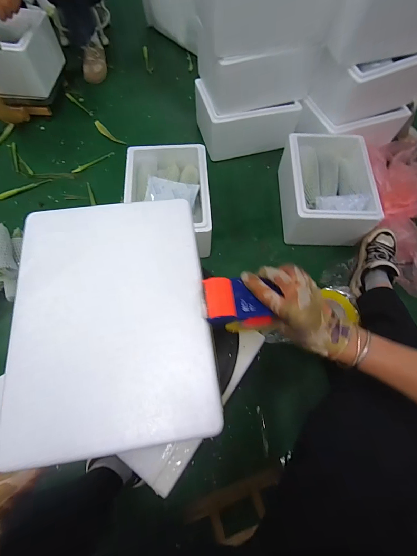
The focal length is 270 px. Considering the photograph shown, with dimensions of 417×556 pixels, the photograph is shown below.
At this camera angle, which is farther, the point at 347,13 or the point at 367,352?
the point at 347,13

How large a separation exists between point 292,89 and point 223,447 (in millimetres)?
1153

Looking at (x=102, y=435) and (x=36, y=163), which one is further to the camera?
(x=36, y=163)

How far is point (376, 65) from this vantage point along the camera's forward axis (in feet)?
2.70

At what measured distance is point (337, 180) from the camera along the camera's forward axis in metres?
0.89

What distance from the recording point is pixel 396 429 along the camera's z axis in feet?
1.49

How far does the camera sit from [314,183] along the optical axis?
87.8 cm

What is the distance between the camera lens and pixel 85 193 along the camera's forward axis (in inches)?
41.57

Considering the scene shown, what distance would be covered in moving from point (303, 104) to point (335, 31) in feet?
0.77

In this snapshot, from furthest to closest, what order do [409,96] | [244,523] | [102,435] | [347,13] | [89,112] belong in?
[89,112], [409,96], [347,13], [244,523], [102,435]

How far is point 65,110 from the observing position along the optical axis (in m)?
1.21

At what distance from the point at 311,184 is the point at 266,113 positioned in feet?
1.16

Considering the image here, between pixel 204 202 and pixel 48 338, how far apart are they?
584mm

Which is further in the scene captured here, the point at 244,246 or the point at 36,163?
the point at 36,163

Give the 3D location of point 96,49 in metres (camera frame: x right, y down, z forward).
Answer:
(-0.526, -1.070, 1.250)

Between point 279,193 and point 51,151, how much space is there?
95.8 centimetres

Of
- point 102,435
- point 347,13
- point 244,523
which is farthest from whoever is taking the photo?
point 347,13

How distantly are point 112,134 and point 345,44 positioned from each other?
89.4 cm

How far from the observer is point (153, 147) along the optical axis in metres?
0.91

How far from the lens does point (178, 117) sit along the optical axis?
1.20 m

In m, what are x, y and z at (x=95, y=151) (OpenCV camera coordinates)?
(-0.471, -0.527, 1.117)

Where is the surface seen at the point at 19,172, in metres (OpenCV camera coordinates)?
(-0.749, -0.420, 1.062)

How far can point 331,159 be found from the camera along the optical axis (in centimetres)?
89.9
